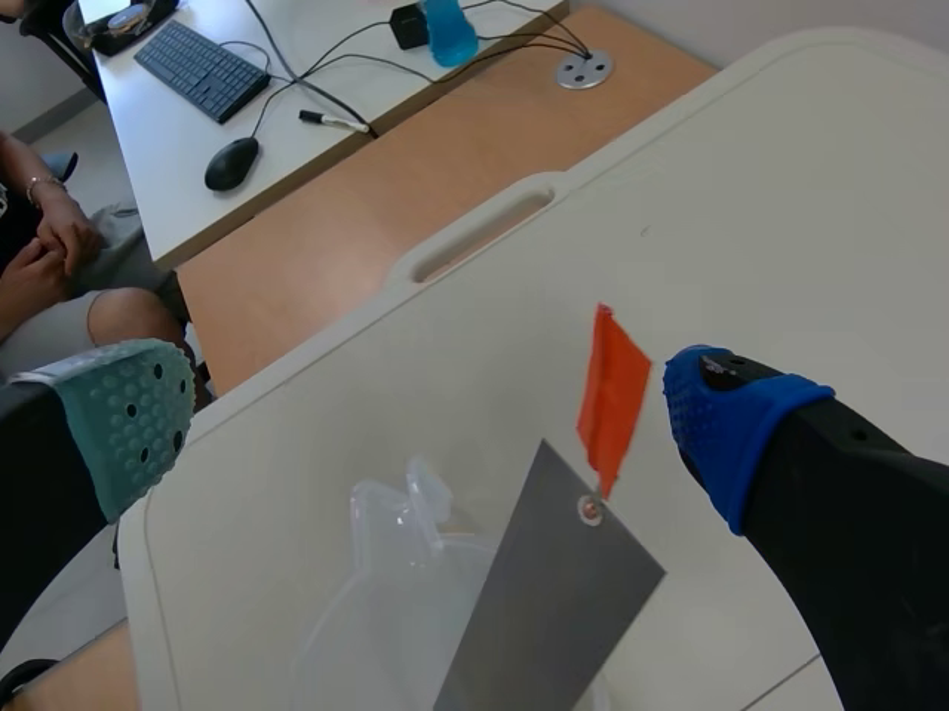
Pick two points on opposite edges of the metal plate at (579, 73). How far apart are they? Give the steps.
True size ≈ 7.4 cm
Edge pixels: (556, 75), (613, 65)
Size in the image = √((613 - 556)² + (75 - 65)²) = 58 px
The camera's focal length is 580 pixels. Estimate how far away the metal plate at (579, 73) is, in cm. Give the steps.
Distance from the camera = focal length · true size / size in the image = 580 · 7.4 / 58 = 74.0 cm
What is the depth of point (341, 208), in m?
0.753
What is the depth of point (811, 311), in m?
0.278
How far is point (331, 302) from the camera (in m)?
0.677
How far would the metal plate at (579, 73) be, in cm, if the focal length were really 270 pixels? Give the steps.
Distance from the camera = focal length · true size / size in the image = 270 · 7.4 / 58 = 34.4 cm
